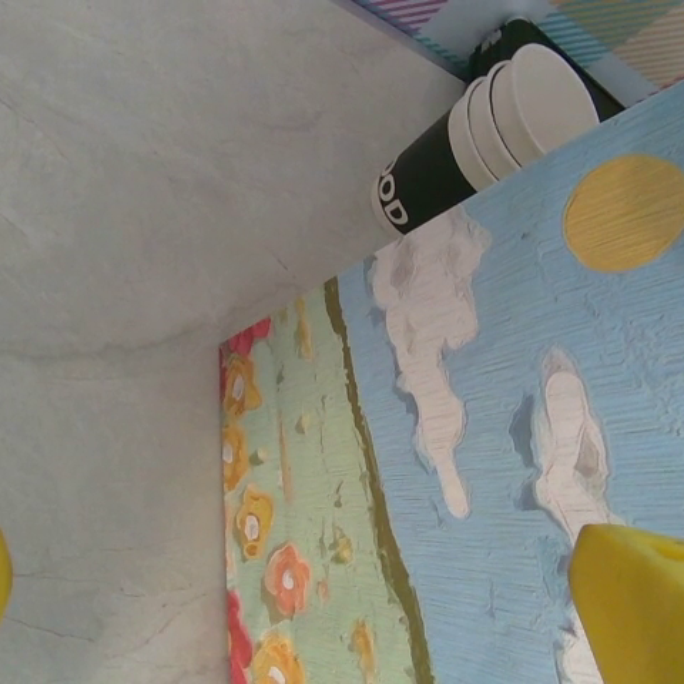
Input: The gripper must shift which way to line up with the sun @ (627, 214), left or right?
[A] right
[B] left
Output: A
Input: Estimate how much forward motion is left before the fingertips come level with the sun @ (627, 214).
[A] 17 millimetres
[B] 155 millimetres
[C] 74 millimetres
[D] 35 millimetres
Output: C
